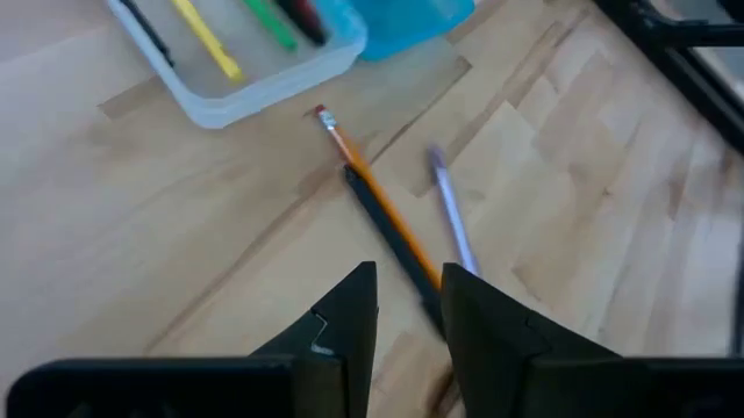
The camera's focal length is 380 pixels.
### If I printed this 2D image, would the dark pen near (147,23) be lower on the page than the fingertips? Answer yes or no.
no

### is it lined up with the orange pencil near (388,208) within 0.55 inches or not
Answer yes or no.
no

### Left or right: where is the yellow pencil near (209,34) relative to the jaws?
left

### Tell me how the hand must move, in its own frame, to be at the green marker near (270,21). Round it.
9 centimetres left, 9 centimetres up, 21 centimetres forward

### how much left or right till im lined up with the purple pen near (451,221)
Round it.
5 centimetres right

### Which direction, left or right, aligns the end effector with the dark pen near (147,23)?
left

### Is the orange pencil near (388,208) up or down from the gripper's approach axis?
down

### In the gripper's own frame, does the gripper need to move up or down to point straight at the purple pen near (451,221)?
down

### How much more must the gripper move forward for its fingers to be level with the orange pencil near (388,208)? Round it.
~15 centimetres

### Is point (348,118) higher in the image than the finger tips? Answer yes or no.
yes

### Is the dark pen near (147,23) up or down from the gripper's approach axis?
up

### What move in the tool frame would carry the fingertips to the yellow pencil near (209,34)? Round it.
12 centimetres left, 8 centimetres up, 18 centimetres forward

